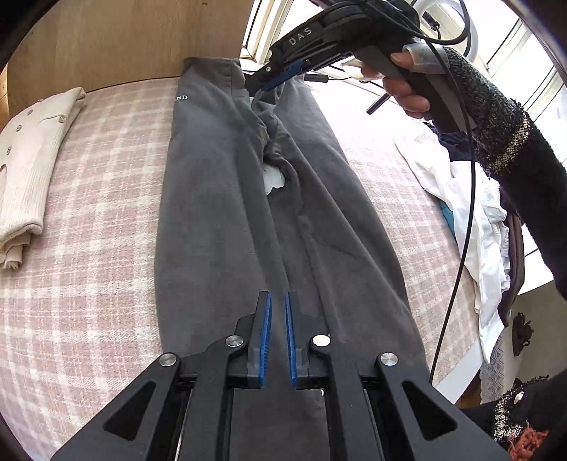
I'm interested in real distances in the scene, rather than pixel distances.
Distance (pixel 178,304, pixel 415,138): 43.7 cm
pixel 224,193 z-depth: 16.7 cm
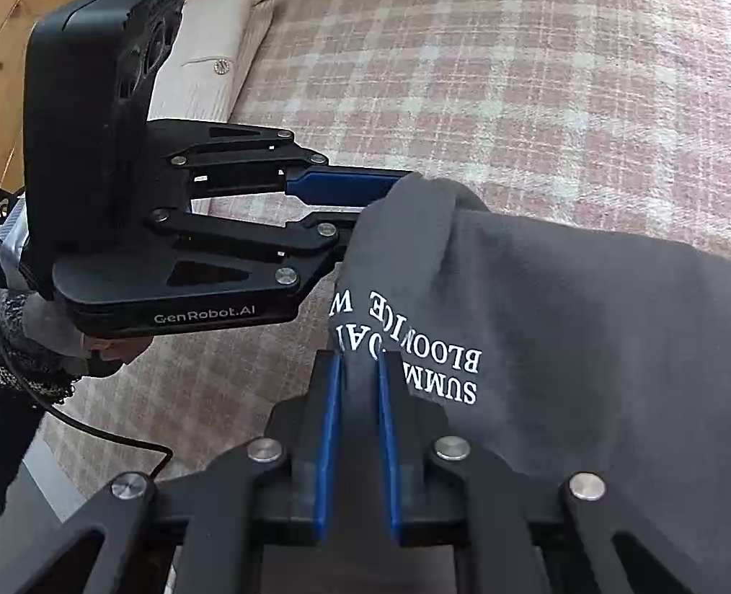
Distance (pixel 106,295, pixel 674,406): 20.2 cm
pixel 483,192 z-depth: 22.0 cm
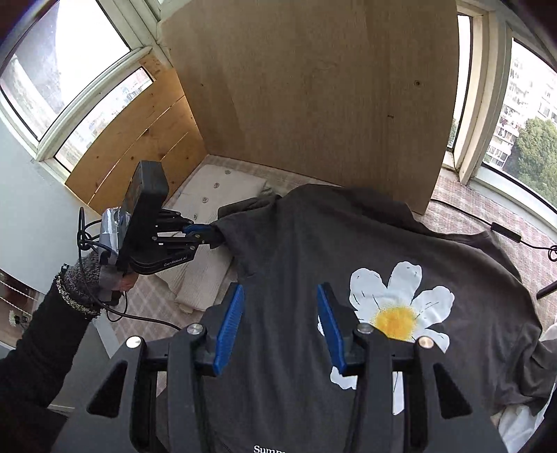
Distance (pixel 358,70, pixel 266,276): 29.8 cm
pixel 358,70 z-depth: 17.6 cm
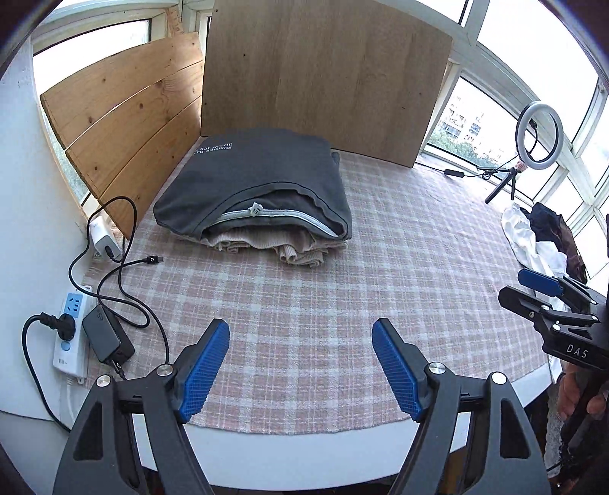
Distance (pixel 348,404, pixel 153,187): 41.9 cm
pixel 464,322 z-depth: 29.5 cm
